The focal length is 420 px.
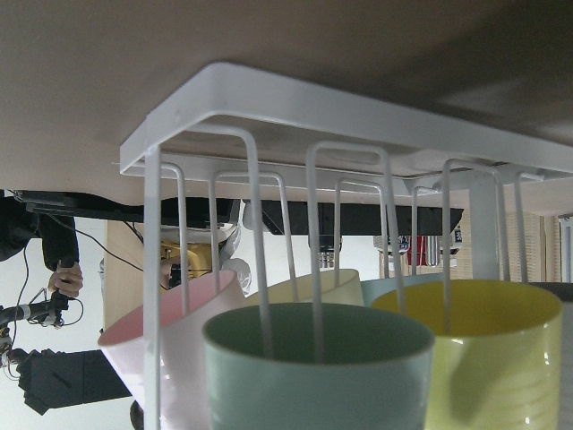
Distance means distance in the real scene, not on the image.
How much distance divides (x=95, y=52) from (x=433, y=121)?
120mm

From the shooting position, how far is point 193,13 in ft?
0.296

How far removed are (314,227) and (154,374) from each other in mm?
81

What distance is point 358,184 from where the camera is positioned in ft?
0.966

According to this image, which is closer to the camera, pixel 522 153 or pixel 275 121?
pixel 275 121

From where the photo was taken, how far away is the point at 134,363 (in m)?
0.184

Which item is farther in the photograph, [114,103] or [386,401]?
[114,103]

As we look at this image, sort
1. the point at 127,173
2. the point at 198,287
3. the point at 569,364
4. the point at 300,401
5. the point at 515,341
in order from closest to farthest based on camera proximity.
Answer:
1. the point at 300,401
2. the point at 515,341
3. the point at 569,364
4. the point at 127,173
5. the point at 198,287

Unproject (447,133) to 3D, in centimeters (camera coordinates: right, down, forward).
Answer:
(6.4, -3.4, 16.6)

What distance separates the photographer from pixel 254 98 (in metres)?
0.118

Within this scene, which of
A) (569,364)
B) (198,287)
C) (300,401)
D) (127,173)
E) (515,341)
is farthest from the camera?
(198,287)

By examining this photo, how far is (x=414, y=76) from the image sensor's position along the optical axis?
12.6 centimetres

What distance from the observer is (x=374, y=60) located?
11.5 centimetres

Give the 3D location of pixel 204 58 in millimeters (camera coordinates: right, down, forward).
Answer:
(-22, -43, 113)

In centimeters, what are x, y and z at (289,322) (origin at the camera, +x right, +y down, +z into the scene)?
(0.1, 4.1, 16.0)

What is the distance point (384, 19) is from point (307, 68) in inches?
1.22

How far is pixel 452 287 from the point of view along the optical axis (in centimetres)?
20.2

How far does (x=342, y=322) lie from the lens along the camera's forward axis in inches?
6.29

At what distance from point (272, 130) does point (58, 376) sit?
1.005 meters

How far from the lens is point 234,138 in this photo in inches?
7.95

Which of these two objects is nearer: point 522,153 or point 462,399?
point 462,399

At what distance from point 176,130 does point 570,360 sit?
0.630 ft

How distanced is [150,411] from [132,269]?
0.956 metres
